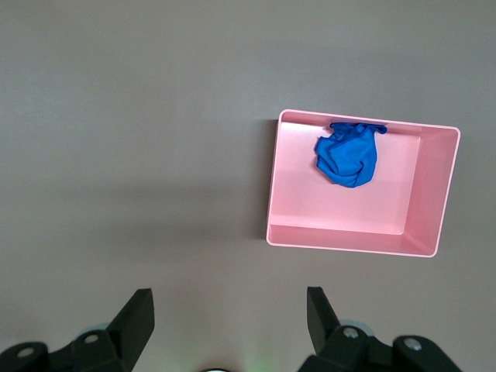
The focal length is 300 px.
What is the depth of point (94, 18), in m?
0.567
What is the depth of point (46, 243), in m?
0.635
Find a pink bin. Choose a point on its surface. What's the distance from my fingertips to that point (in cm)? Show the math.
Where the fingertips would meet: at (230, 296), depth ≈ 16.4 cm
Pink bin: at (391, 215), depth ≈ 64.5 cm
Forward = object depth - fingertip depth = 64.5 - 16.4 = 48.1 cm
Right of the fingertips ≈ 31.7 cm
Down from the fingertips ≈ 0.0 cm
Total distance = √(forward² + right² + down²) = √(48.1² + 31.7² + 0.0²) = 57.6 cm
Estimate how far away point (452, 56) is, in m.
0.597
